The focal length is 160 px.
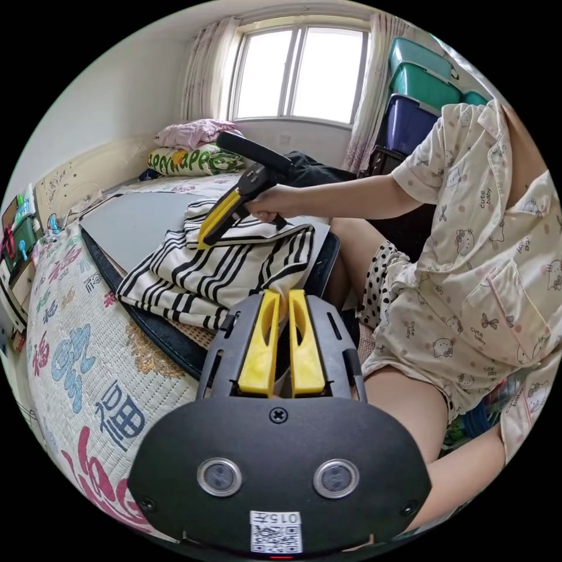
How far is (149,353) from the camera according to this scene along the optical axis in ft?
0.668

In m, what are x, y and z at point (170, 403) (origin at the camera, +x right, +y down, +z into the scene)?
(-0.155, 0.162, 0.160)

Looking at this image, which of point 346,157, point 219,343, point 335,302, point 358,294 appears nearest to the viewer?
point 219,343

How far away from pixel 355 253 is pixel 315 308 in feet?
1.689

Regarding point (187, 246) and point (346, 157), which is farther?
point (346, 157)

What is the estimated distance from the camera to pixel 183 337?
23.8 centimetres

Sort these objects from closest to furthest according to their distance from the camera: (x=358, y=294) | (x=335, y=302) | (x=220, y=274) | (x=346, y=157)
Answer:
(x=220, y=274)
(x=358, y=294)
(x=335, y=302)
(x=346, y=157)

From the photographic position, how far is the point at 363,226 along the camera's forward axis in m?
0.579

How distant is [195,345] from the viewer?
0.768 ft

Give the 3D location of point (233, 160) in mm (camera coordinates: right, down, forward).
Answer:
(-550, -1427, 1492)

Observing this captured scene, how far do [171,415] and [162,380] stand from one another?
213mm

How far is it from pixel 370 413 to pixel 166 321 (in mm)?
319

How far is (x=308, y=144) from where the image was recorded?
1318 mm

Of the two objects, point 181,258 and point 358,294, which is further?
point 358,294

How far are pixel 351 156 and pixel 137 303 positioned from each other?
1.691m

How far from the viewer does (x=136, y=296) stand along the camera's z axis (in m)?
0.256

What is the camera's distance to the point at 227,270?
0.308m

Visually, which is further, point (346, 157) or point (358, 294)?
point (346, 157)

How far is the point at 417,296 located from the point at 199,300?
1.465 feet

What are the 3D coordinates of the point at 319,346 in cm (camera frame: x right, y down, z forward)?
(1.8, 3.0, 7.8)

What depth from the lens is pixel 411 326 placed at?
0.924ft

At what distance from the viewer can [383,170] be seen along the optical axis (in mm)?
709

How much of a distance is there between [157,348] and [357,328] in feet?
1.724
